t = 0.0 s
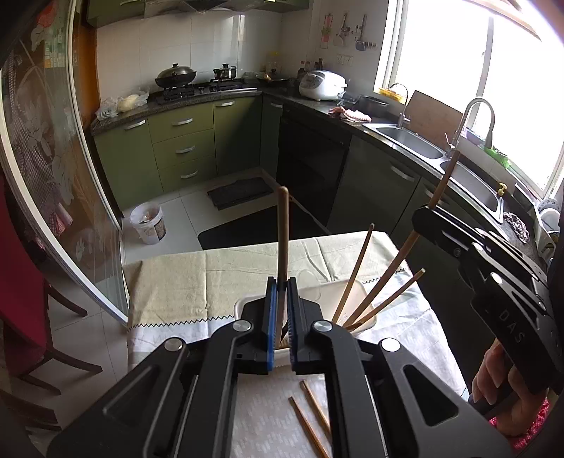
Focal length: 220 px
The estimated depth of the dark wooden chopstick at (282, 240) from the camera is 13 centimeters.
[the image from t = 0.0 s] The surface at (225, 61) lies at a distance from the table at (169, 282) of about 201 centimeters.
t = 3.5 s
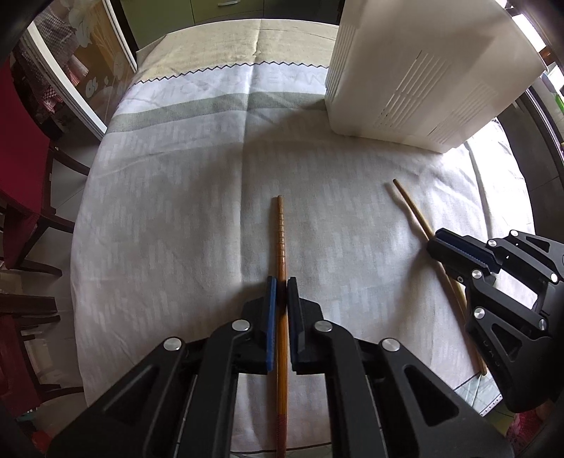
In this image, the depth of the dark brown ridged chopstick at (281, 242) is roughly 13 centimeters.
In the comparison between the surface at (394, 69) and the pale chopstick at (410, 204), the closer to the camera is the surface at (394, 69).
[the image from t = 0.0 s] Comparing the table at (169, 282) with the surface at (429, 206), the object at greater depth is the table at (169, 282).
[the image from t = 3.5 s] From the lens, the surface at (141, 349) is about 11 centimeters away.
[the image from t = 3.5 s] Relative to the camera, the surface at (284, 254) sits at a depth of 13 centimeters.
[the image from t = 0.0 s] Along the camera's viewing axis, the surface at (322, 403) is 25 centimeters out.
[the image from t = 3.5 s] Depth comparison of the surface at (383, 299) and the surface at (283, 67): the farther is the surface at (283, 67).
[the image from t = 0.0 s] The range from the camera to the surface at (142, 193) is 142 centimeters.
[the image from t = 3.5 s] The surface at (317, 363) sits 7 centimeters from the camera.
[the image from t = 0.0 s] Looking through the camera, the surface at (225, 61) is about 148 centimeters away.
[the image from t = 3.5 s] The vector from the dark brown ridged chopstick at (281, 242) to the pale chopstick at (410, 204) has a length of 10 centimeters.
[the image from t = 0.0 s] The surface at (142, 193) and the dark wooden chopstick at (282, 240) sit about 170 centimeters from each other.
